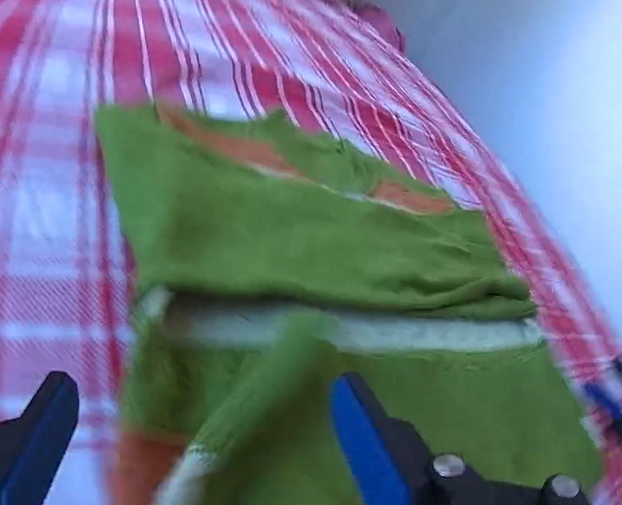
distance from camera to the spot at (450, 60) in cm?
199.2
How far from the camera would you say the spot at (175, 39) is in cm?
44.8
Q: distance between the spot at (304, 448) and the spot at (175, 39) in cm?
44.9
